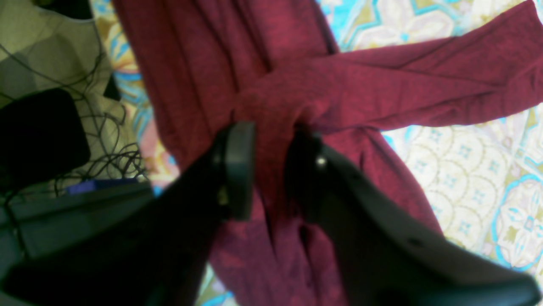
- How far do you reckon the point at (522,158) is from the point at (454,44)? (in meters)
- 0.116 m
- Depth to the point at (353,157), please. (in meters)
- 0.176 m
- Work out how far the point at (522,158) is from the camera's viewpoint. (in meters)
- 0.195 m
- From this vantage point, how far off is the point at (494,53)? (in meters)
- 0.170 m
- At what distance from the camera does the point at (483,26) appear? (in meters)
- 0.193 m
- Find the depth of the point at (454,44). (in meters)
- 0.173 m
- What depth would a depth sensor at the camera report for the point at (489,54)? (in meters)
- 0.170 m
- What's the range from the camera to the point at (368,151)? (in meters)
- 0.178 m
